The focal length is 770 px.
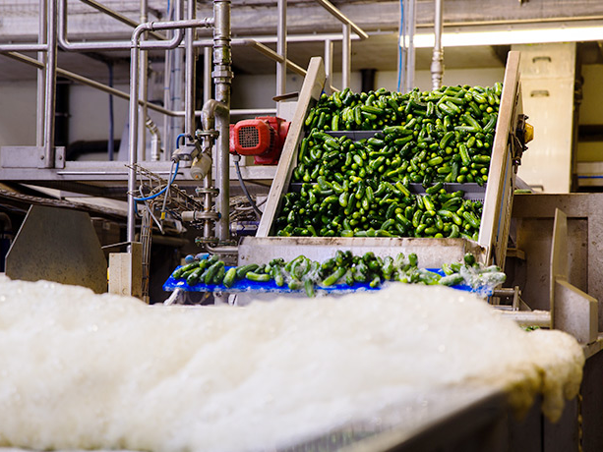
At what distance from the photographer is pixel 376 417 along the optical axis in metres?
0.93

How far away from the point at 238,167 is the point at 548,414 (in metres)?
3.57

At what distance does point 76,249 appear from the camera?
2.93m

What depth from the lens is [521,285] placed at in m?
4.38

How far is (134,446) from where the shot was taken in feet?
4.03

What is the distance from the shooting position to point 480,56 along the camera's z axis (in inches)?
401

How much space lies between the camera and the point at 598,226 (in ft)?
13.9

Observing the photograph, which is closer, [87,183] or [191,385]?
[191,385]

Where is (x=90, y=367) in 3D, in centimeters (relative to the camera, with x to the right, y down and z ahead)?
(-37, 25, 134)

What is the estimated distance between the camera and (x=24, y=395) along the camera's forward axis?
130cm

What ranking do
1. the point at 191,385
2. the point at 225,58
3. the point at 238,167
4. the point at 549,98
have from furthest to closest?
1. the point at 549,98
2. the point at 238,167
3. the point at 225,58
4. the point at 191,385

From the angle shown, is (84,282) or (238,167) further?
(238,167)

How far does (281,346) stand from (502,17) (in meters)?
7.67

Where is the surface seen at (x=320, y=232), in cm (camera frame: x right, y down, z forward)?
(10, 3, 403)

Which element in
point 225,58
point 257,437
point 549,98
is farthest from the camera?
point 549,98

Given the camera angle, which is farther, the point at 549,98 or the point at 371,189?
the point at 549,98

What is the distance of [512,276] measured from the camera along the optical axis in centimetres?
441

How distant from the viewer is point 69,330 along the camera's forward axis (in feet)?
5.01

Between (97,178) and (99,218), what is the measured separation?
2.76ft

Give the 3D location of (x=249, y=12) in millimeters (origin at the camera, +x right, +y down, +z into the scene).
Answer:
(-596, -2445, 8803)

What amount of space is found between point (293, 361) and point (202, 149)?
2778 mm

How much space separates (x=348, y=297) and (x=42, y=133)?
4.52 m

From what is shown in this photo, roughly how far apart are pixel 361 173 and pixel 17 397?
119 inches
